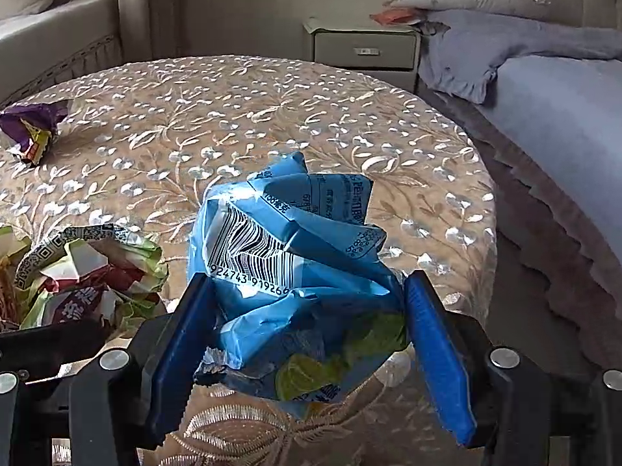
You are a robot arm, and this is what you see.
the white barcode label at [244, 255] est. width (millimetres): 18
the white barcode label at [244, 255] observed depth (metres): 0.113
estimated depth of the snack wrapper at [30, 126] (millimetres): 386
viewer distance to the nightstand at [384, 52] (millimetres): 1614
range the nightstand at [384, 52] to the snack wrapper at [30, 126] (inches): 57.9
